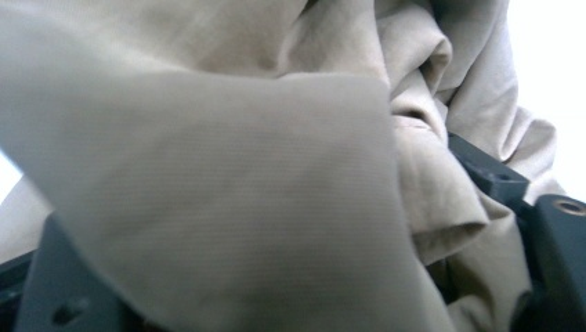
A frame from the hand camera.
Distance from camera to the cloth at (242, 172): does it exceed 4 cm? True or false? True
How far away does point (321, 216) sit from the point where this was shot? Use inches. 2.4
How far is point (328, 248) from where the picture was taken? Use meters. 0.061
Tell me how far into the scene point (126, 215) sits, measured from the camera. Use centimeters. 6.3
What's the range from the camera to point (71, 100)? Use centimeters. 6.8
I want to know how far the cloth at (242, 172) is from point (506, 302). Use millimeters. 68
